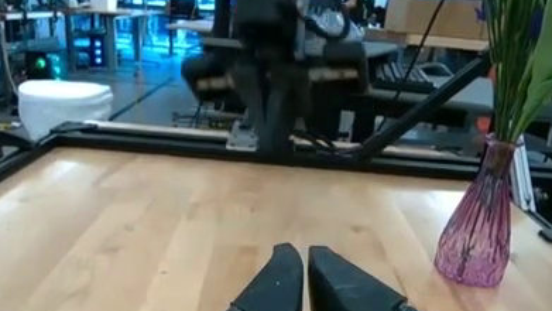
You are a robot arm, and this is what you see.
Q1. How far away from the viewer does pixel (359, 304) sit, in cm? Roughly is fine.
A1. 7

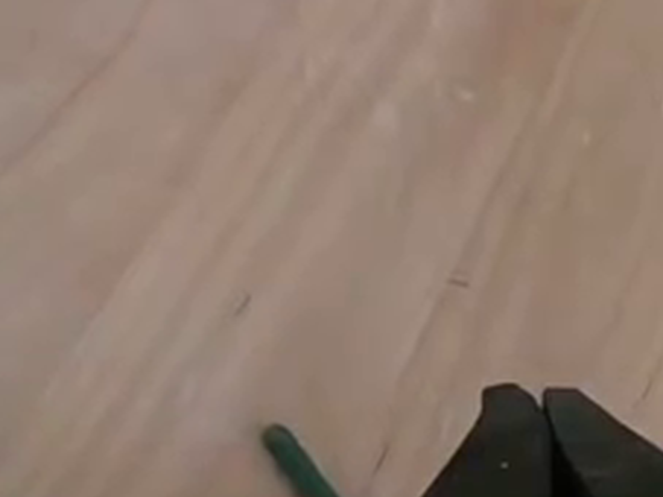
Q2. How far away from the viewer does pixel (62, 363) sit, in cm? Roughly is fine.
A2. 14

